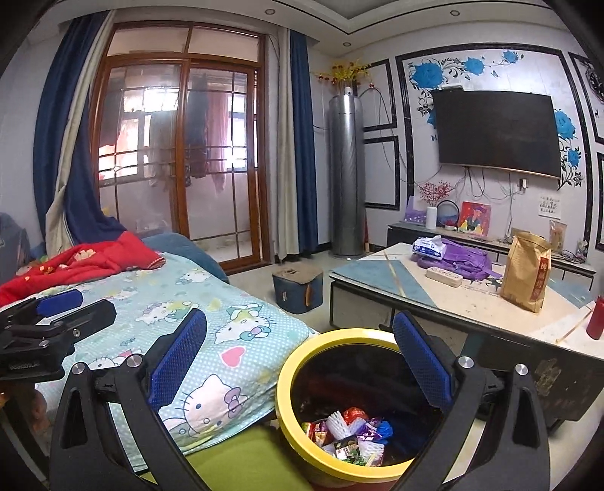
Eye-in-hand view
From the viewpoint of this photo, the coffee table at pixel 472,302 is 0.60m away.
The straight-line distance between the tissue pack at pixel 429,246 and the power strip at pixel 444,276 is 0.22m.
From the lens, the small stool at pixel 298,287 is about 1.38m away.
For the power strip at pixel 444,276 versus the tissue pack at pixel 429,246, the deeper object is the tissue pack.
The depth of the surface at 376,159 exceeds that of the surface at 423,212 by 0.38m.
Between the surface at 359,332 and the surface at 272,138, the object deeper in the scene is the surface at 272,138.
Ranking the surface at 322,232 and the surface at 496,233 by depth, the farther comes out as the surface at 322,232.
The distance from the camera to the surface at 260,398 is 0.26m.
